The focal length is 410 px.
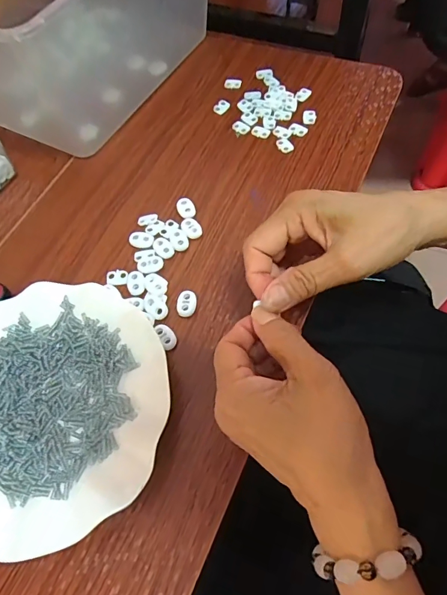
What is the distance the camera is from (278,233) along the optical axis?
0.878 ft

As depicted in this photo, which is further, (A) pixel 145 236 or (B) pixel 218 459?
(A) pixel 145 236

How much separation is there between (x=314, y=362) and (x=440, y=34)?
64.3 cm

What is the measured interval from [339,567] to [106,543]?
0.148 m

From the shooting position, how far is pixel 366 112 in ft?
1.401

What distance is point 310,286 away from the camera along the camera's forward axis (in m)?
0.258

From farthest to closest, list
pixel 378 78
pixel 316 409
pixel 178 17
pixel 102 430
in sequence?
pixel 178 17 → pixel 378 78 → pixel 102 430 → pixel 316 409

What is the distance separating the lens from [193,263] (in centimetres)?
35.9

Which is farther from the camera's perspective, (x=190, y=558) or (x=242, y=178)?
(x=242, y=178)

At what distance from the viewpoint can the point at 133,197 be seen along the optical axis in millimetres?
402

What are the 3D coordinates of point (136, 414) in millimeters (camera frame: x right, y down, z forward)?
(-61, 82, 287)

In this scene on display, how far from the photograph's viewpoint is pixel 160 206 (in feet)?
1.277

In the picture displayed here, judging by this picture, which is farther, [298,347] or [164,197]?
[164,197]

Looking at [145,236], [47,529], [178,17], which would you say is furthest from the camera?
[178,17]

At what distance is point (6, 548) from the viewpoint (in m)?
0.249

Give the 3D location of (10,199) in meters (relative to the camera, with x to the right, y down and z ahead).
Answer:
(-0.218, -0.101, 0.421)

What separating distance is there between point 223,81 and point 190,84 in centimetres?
3.8

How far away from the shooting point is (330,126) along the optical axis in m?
0.419

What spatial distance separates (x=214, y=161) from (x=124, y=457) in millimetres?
286

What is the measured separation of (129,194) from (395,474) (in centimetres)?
36.2

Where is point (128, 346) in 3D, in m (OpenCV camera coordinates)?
(-0.071, 0.037, 0.308)

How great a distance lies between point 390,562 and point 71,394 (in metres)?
0.226

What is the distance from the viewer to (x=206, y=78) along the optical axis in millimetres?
473
